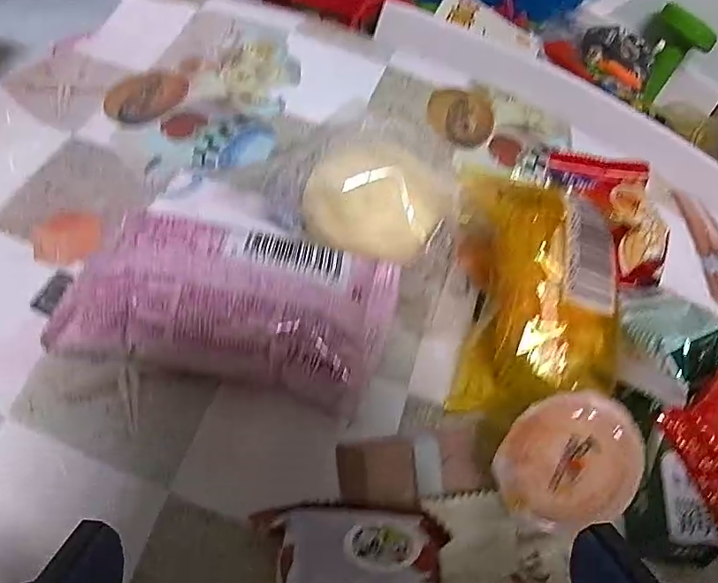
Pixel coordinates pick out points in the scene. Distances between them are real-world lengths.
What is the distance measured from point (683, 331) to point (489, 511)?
0.12 metres

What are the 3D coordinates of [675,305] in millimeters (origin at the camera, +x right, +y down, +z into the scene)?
(145, 2, 220)

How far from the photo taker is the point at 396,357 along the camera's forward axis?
202 millimetres

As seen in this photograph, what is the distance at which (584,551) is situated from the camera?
0.316ft

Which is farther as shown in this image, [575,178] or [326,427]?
[575,178]

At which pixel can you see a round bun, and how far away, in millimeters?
(377, 200), 203 millimeters

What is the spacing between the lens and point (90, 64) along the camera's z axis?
0.875 feet

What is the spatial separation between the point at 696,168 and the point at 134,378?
1.351 ft

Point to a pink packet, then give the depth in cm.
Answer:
[231, 306], 15.5 cm

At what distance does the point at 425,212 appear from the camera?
0.20 metres

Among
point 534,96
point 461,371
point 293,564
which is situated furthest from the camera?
point 534,96

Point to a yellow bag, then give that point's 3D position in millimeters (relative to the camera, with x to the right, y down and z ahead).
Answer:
[540,297], at (64, 1, 185)

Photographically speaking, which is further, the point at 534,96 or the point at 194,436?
the point at 534,96

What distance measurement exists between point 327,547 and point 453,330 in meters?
0.11

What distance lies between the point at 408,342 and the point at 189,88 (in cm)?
18.4

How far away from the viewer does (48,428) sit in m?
0.15

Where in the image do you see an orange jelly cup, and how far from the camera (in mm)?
[571, 460], 156 mm

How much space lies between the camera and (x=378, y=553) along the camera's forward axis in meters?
0.13

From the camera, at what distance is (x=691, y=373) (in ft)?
0.64

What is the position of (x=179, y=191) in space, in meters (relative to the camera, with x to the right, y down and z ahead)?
(-0.078, -0.046, 0.227)

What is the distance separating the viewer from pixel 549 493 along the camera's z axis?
6.18 inches
